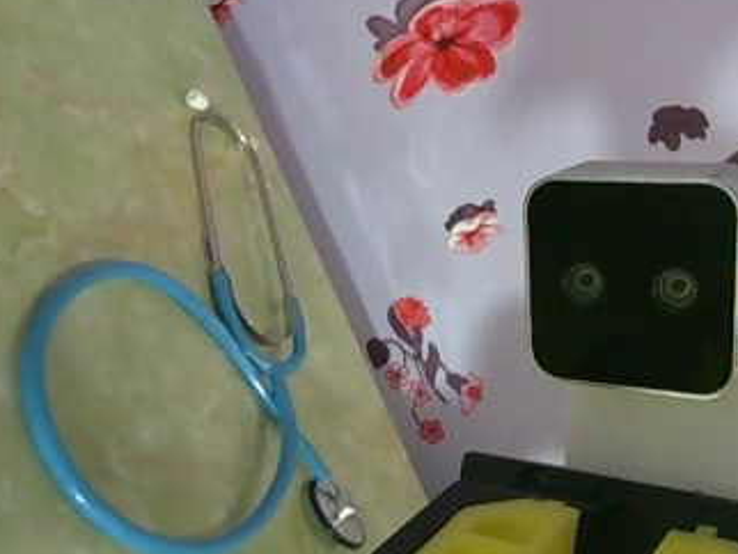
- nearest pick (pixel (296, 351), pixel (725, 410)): Pixel (725, 410).
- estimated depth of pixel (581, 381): 17.7 centimetres.
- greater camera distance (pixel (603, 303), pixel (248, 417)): Pixel (248, 417).
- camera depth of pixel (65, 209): 42.4 centimetres.
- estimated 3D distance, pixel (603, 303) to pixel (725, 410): 3.2 centimetres.
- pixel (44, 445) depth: 34.2 centimetres.
